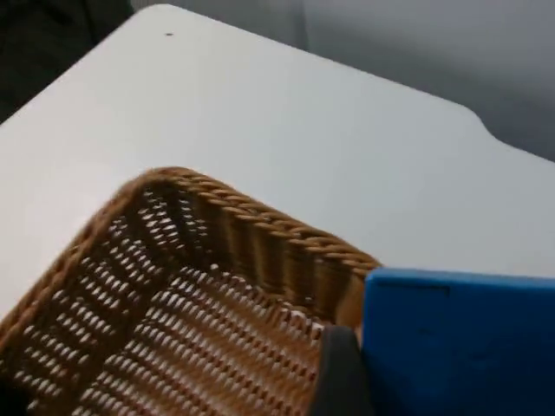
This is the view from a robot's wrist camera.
What's the range from the camera to the spot at [213, 33]?
0.715m
What's the range from the camera to the spot at [162, 85]?
0.669m
What's the range from the camera to the spot at [553, 123]?
0.571m
What's the range from the camera to the spot at [152, 129]?
0.627m
What's the range from the camera to the spot at [381, 94]?
0.601m
What's the range from the camera to the spot at [457, 96]?
0.632m
